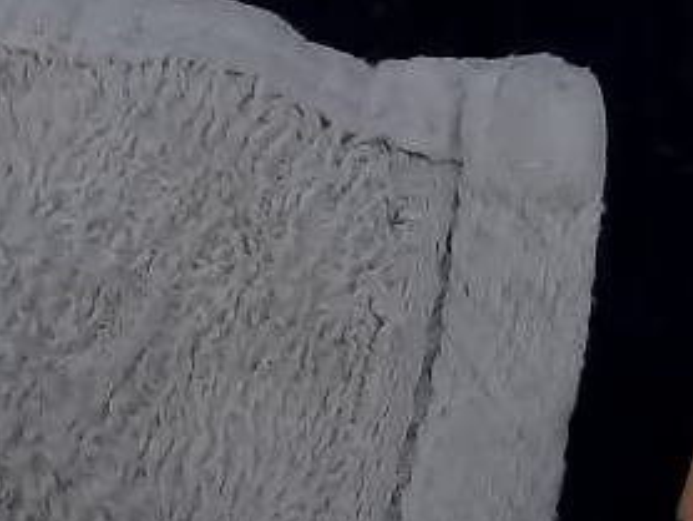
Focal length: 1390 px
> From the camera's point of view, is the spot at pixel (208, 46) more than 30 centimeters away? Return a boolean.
false
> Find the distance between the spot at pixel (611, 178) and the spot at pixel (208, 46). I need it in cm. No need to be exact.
4 centimeters
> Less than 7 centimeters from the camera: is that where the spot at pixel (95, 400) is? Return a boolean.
false
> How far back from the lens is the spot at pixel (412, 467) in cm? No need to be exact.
12 centimeters
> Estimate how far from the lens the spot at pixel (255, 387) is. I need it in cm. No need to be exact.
12 centimeters
